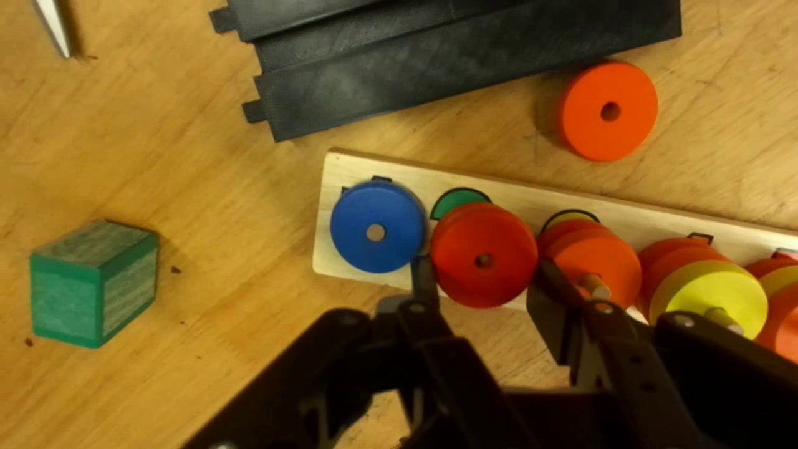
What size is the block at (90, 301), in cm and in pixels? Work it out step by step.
Real span ~ 5.3 cm
Opposite edges: (88, 348), (96, 221)
Span in the image = sqrt((96 - 88)**2 + (348 - 221)**2) = 127 px
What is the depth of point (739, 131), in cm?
18.2
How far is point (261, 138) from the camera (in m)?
0.191
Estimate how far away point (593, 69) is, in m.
0.168
